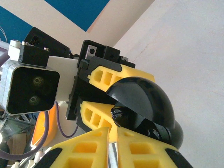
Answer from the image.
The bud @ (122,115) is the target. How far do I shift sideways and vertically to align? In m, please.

0.006 to the right, 0.014 up

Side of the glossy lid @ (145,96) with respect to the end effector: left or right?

right

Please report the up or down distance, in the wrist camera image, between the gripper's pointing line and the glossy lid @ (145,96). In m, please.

0.037 up

